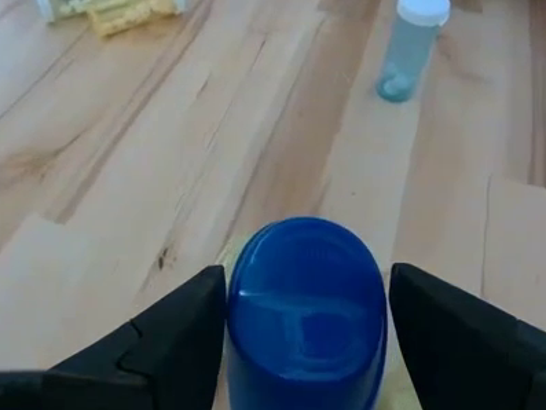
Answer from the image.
Between the blue bottle at column 306, row 317 and the teal bottle at column 407, row 46, the one closer to the camera is the blue bottle.
In this image, the depth of the point at column 296, row 224 is roughly 0.112 m.
The segment joining the point at column 194, row 227 and the blue bottle at column 306, row 317 has a length of 0.129 m.
The point at column 194, row 227 is at a depth of 0.219 m.
Relative to the camera, the point at column 409, row 251 sits at a depth of 0.218 m.
The straight-line distance between the point at column 409, row 251 and the teal bottle at column 407, row 46 is 0.115 m.
From the look of it, the point at column 337, row 139 is 0.257 m from the camera.
From the viewpoint of this photo, the point at column 250, row 80 is 0.282 m away.
